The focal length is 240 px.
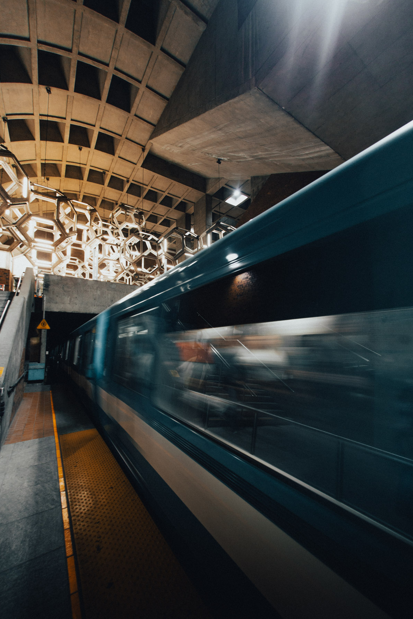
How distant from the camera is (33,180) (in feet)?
40.6

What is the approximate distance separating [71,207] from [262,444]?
7.99 metres

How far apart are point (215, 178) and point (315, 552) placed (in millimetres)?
13425

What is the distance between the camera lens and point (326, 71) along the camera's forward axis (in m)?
4.29

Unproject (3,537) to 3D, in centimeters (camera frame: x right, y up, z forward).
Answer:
(-166, -187, 177)

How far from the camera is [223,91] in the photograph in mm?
5702

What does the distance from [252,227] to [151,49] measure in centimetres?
934

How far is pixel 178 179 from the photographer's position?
12181 millimetres

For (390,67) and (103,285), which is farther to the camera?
(103,285)

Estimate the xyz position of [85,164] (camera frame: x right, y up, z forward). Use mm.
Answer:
(-5819, 6804, 11934)

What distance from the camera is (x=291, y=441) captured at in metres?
3.49

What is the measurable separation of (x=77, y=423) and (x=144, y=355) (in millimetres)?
3404

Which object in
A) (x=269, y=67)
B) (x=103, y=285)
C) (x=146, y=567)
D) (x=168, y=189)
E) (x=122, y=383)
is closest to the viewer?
(x=146, y=567)

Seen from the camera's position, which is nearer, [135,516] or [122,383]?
[135,516]

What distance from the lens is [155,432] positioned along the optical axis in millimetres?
2006

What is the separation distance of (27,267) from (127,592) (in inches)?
351

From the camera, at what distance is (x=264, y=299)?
1.73m

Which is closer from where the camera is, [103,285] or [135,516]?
[135,516]

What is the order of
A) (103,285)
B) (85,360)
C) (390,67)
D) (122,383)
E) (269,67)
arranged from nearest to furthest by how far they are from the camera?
(122,383) < (390,67) < (269,67) < (85,360) < (103,285)

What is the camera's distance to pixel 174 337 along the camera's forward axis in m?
2.12

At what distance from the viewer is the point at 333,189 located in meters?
1.04

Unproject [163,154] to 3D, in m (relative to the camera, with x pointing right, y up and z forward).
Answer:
(-1.86, 6.44, 10.80)

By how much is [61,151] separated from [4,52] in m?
3.45
